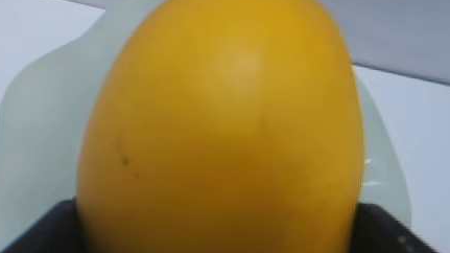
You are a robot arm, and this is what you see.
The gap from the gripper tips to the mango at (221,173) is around 3.8 cm.
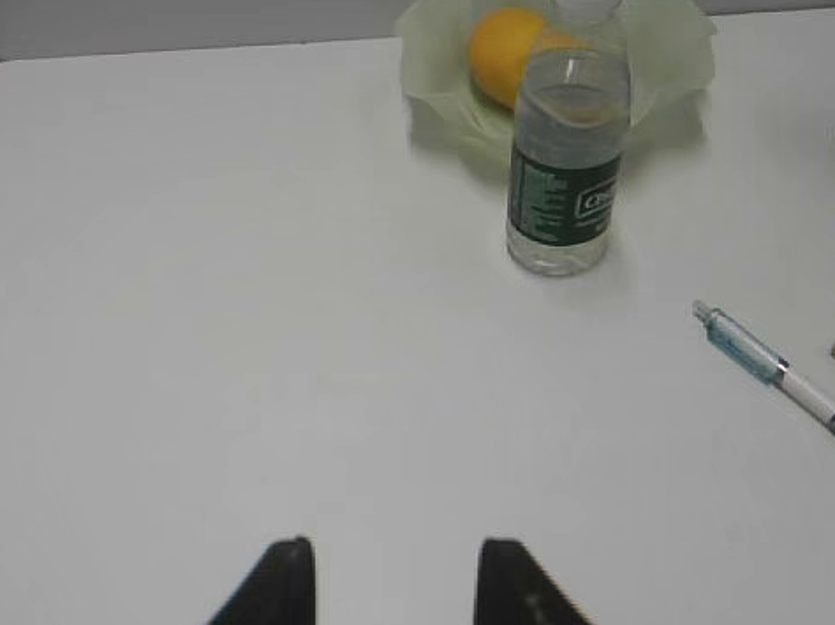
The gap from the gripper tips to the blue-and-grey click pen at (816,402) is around 37.2 cm.
